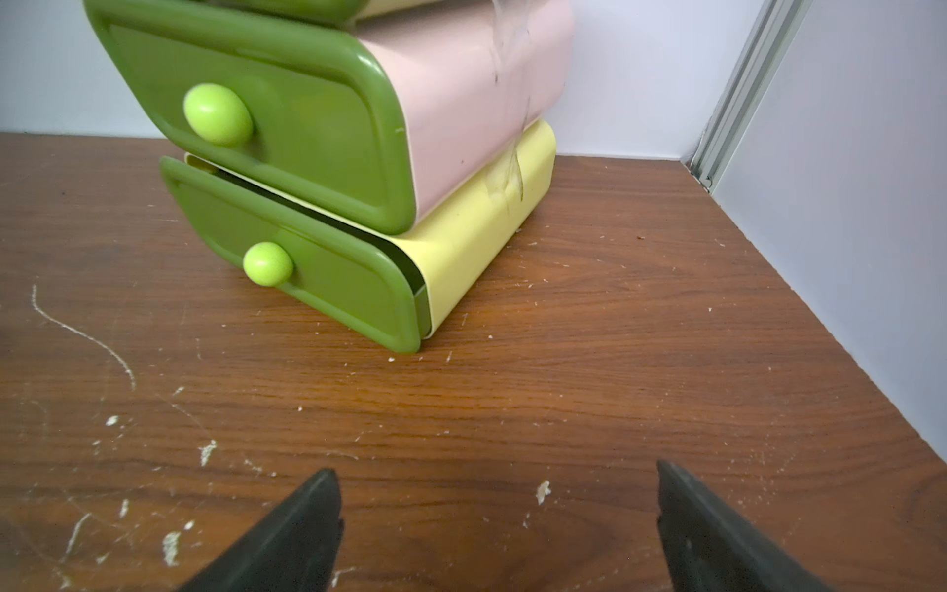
Prompt: Is the bottom drawer near (386, 284) to your left, gripper-wise? (Y/N)
Response: Y

Prompt: What vertical jog, in the gripper frame, puts the fingertips in line with the bottom drawer near (386, 284)?
Response: up by 0.6 inches

Prompt: how far forward along the tool axis is the bottom drawer near (386, 284) relative to the finger tips
Response: 3.6 inches

